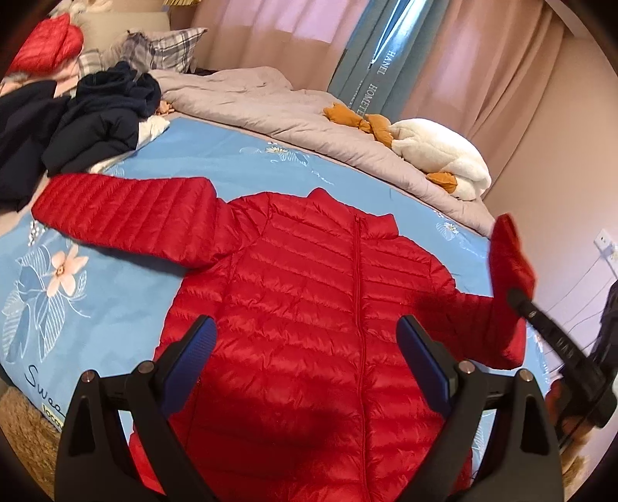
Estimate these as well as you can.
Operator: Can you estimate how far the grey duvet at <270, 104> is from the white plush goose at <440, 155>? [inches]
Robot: 25.7 inches
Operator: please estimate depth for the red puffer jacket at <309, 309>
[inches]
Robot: 10.8 inches
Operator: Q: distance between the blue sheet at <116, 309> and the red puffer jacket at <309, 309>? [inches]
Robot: 9.2 inches
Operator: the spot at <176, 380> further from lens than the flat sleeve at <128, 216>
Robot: no
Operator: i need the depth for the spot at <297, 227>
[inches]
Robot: 14.6 inches
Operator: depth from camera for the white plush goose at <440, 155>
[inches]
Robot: 28.8 inches
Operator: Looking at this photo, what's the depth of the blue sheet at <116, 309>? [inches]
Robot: 7.8 inches
